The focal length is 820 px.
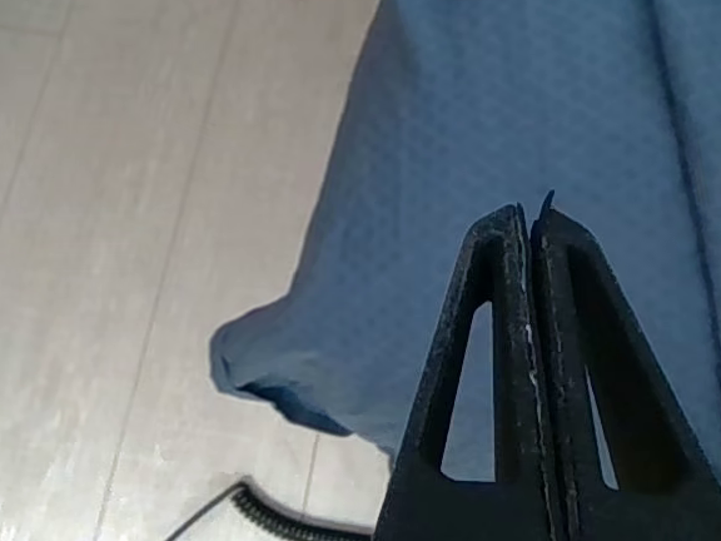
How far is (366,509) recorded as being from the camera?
0.854 m

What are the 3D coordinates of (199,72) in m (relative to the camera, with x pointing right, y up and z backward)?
(-0.188, 0.236, -0.992)

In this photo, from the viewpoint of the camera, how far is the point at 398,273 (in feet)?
1.074

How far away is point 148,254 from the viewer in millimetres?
940

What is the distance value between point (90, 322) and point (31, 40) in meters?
0.362

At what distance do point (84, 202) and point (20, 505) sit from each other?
33.3 cm

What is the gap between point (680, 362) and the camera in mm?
301

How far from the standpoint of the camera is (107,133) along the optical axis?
0.985 m

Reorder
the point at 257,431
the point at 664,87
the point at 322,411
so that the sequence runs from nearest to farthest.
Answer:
1. the point at 664,87
2. the point at 322,411
3. the point at 257,431

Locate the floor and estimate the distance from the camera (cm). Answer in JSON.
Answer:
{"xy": [66, 214], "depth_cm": 96.3}

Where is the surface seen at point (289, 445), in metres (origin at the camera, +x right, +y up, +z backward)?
(-0.072, -0.184, -0.874)

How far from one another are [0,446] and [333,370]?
26.28 inches

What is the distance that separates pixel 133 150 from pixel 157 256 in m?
0.132

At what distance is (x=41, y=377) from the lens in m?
0.919

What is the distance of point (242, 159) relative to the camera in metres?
0.956

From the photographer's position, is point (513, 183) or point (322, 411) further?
point (322, 411)

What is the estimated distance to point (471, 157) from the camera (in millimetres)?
308
